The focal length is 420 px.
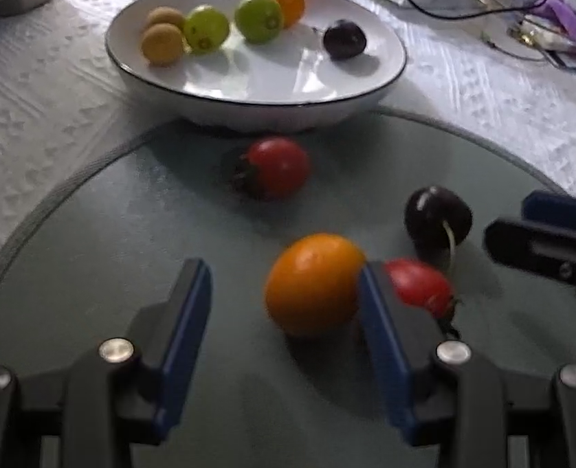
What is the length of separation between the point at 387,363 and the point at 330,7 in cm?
26.2

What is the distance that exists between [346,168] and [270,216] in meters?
0.049

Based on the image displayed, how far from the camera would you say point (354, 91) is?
8.91 inches

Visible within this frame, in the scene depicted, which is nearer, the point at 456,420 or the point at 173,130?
the point at 456,420

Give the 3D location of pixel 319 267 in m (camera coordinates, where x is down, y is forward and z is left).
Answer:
(0.010, 0.129, -0.010)

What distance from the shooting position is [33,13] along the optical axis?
263 millimetres

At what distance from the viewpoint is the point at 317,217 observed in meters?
0.178

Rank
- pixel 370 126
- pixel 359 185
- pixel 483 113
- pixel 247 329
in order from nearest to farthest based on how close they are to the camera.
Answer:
pixel 247 329, pixel 359 185, pixel 370 126, pixel 483 113

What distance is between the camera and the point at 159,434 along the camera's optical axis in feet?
0.232

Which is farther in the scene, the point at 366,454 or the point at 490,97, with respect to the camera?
the point at 490,97

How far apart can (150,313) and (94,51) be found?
218 mm

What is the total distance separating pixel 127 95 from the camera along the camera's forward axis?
0.214m

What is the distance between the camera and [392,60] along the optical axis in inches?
8.91

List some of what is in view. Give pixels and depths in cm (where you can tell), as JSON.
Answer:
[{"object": "orange", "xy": [314, 284], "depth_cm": 12.8}, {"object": "small red tomato", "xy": [421, 284], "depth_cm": 13.1}, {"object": "plate", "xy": [173, 81]}, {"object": "round glass mat", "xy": [118, 218]}]

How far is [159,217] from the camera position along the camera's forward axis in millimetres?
167

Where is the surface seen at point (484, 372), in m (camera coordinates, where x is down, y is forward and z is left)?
(0.029, 0.074, -0.038)

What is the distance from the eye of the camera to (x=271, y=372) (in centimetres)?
13.6

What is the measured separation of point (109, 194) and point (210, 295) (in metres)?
0.081
